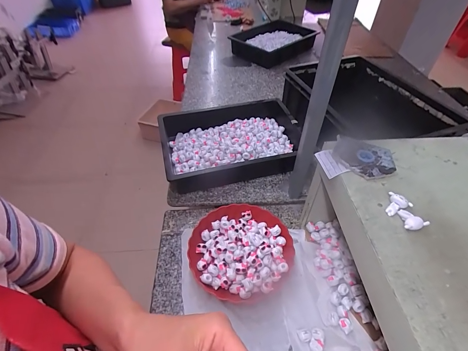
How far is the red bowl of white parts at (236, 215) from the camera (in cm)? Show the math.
Edges: (187, 253), (295, 253)
Real size ≈ 26.3 cm
Apparent size = 295 - 187 = 108 px
Focal length ≈ 260 px
Depth = focal length · real size / apparent size = 260 · 26.3 / 108 = 63.3 cm
